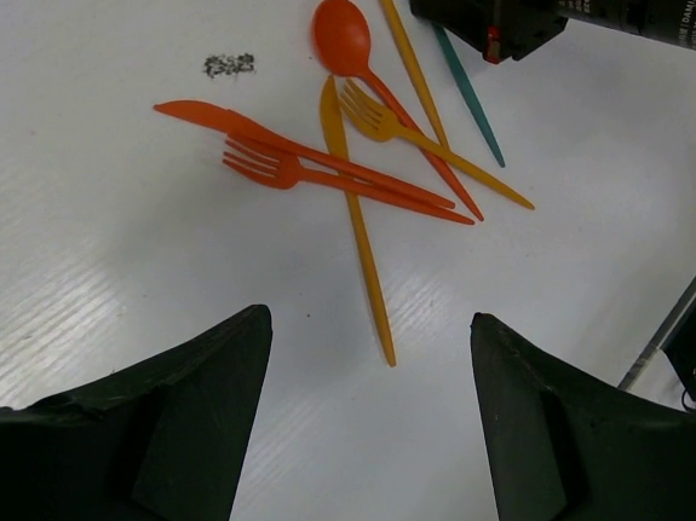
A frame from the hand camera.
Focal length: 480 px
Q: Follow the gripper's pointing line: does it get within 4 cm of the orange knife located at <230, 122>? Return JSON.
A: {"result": false}
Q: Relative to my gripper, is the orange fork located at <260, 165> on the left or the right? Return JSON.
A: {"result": "left"}
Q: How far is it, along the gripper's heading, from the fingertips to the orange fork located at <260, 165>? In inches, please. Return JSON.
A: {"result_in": 5.4}
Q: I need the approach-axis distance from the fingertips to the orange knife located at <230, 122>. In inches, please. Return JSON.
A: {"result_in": 5.8}
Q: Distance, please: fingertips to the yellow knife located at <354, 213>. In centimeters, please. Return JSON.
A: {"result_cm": 15.9}
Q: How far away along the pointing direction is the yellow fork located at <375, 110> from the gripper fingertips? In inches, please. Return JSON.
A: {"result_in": 7.3}
